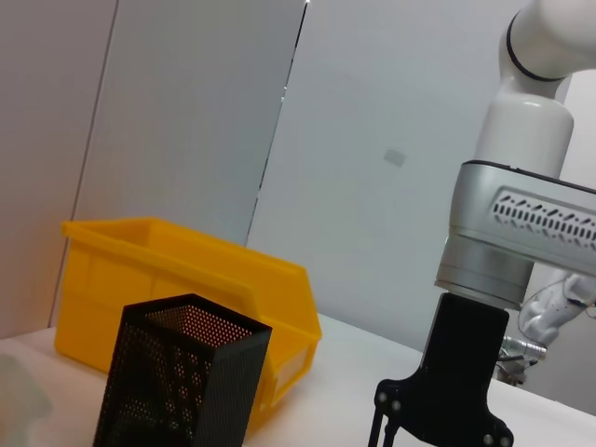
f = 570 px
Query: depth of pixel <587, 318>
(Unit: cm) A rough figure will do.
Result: Seen from the camera, pixel <587, 318> lies at a depth of 233 centimeters.
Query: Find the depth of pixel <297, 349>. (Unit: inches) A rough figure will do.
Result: Looking through the camera, pixel <297, 349> is about 20 inches away.
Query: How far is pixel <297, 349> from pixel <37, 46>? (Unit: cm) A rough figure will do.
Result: Measured in 3D, the distance from pixel <297, 349> to pixel <37, 46> is 33 centimeters.
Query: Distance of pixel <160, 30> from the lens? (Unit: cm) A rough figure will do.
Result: The z-distance from the camera to pixel <160, 30> is 59 centimeters.
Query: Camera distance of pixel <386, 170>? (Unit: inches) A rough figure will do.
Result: Pixel <386, 170> has a depth from the camera of 34 inches.
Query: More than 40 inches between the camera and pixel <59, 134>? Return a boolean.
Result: False
